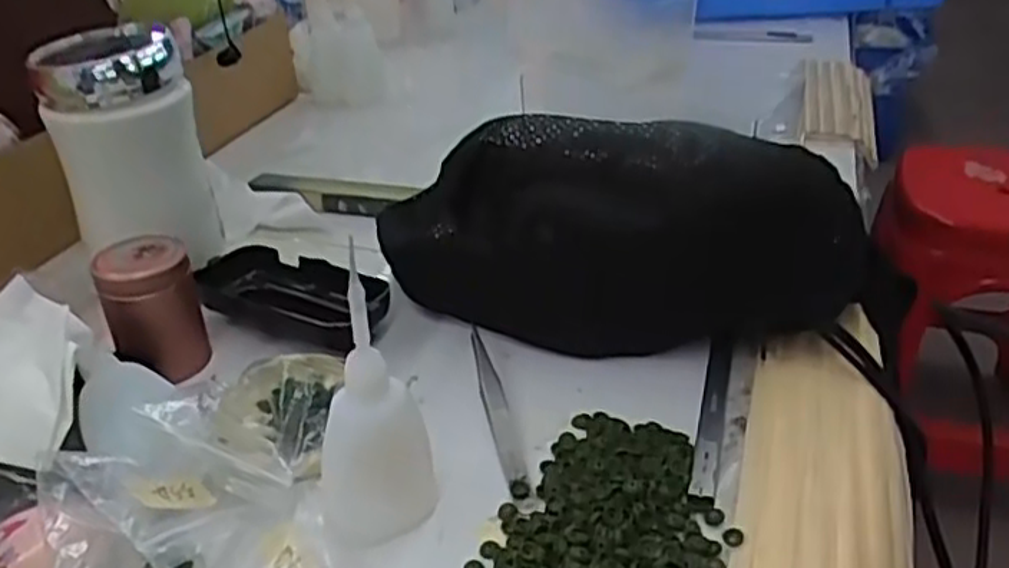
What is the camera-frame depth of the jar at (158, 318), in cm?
44.1
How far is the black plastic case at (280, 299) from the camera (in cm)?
48.8
